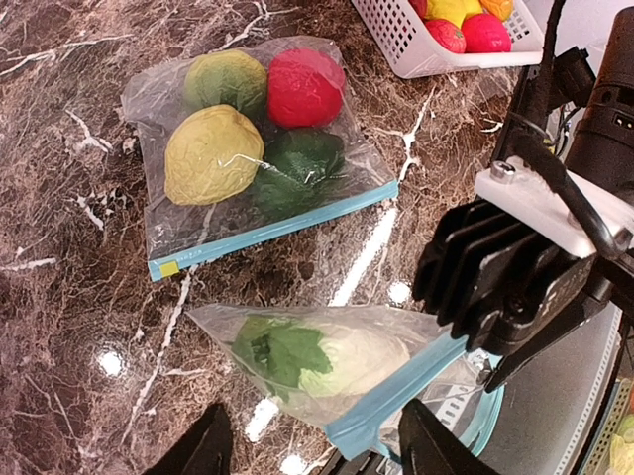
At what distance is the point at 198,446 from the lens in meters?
0.065

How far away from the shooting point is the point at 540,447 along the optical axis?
0.380 m

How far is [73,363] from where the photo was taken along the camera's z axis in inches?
9.27

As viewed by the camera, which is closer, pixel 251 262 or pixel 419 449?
pixel 419 449

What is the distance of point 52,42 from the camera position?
0.253 m

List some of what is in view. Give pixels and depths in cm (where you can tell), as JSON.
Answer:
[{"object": "single green-and-white toy lettuce", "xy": [336, 358]}, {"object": "marble table", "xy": [88, 297], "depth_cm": 24.8}, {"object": "zip-top bag", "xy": [391, 396]}]

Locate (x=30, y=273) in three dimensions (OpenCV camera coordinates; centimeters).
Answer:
(-24.9, 3.1, 23.2)

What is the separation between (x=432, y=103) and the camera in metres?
0.379

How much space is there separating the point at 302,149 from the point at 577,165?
0.184m

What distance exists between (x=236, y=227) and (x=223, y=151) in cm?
8.4

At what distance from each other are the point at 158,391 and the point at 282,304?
0.138m

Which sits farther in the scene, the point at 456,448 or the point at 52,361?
the point at 52,361

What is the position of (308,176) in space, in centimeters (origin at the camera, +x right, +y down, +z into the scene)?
(0.0, -4.6, 25.0)

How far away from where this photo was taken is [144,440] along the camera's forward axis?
0.244 metres

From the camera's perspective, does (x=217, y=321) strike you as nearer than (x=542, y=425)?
Yes

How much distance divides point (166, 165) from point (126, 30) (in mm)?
197

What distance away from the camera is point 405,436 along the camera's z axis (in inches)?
2.77

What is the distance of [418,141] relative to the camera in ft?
1.194
